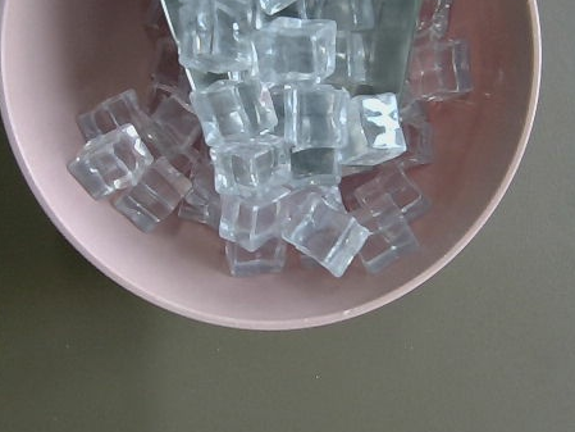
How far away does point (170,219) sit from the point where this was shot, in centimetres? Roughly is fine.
Roughly 27 centimetres from the viewpoint.
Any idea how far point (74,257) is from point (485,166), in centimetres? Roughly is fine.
Somewhere around 21 centimetres.
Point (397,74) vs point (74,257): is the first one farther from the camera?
no
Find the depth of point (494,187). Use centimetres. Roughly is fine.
Close to 23 centimetres.
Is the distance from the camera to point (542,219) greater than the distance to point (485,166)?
yes
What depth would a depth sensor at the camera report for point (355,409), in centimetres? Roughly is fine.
34 centimetres from the camera.
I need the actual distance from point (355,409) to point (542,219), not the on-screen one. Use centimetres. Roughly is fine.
Estimated: 15 centimetres.
